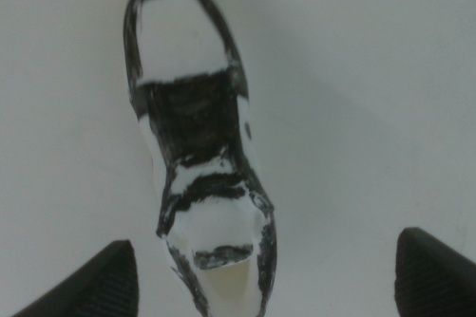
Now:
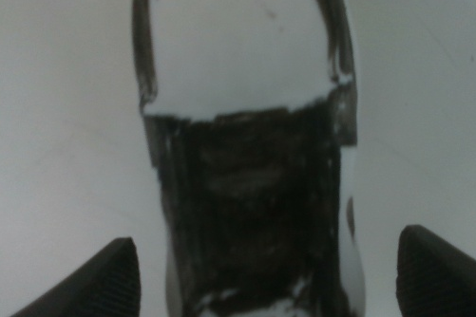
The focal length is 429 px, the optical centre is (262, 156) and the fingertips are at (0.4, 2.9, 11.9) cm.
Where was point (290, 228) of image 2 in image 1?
[215, 126]
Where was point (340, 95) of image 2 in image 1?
[233, 70]
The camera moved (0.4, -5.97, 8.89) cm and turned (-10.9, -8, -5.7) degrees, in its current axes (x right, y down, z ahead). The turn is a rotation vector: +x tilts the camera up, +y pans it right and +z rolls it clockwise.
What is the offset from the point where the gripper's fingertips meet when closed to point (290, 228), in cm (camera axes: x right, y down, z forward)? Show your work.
Same point in image 1: (215, 126)
Lens distortion: small
Without the rotation = (215, 126) rotated by (10.9, 8, 5.7) degrees = (282, 41)
Disparity in y = 41 - 228 = -187 px
Pixels from centre = 41 - 156 = -115 px
Depth = (focal length * move down - pixels from centre * move ahead) / disparity = (429 * (-5.97) - (-115) * 8.89) / (-187) = (-2561.13 - (-1022.35)) / (-187) = -1538.78 / (-187) = 8.2 cm
Right of the camera = (x - centre x) * depth / focal length = (290 - 262) * 8.2 / 429 = 0.5 cm
Down from the camera = (y - centre y) * depth / focal length = (228 - 156) * 8.2 / 429 = 1.4 cm
From the fingertips = (right, down, depth) - fingertips = (0.5, 1.4, 8.2) - (0.4, 2.9, 11.9) = (0.1, -1.5, -3.7) cm
Between the fingers? no
